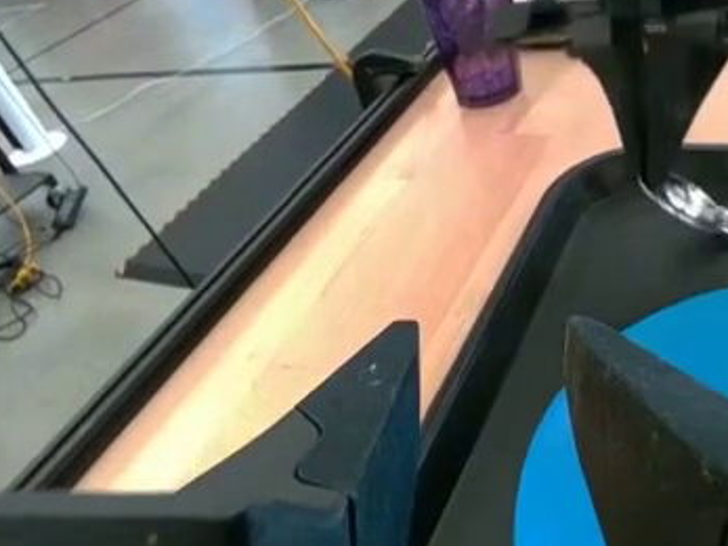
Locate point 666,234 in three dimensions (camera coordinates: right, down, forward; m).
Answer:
(0.184, -0.024, 0.397)

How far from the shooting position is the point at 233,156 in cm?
274.4

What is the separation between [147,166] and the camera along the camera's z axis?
294.6 cm

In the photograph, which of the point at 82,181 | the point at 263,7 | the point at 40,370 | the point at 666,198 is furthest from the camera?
the point at 263,7

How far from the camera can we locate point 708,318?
0.314 meters

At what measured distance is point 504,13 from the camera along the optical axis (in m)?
0.357

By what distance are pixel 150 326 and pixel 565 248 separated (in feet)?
5.868

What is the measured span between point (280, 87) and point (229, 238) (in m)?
1.202

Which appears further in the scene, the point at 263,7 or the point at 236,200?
the point at 263,7

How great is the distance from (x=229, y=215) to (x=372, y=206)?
188.3 cm

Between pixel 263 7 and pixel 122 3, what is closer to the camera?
pixel 263 7

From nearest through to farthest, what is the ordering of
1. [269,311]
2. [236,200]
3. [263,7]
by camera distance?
[269,311] < [236,200] < [263,7]

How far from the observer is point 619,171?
44.2 cm

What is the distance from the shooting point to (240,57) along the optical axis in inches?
144.41

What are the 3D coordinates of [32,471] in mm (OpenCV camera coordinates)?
(-185, 111, 407)

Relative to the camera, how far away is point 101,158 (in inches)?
124.89

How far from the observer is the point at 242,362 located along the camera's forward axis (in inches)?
17.47

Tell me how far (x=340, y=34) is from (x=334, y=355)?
3328mm

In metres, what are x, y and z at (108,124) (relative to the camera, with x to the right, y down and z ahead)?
(-1.272, -0.745, 3.500)

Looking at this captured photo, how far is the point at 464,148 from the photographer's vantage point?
0.554 meters

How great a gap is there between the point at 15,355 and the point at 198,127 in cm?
133.7

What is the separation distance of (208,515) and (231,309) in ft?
1.510

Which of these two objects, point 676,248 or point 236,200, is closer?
point 676,248
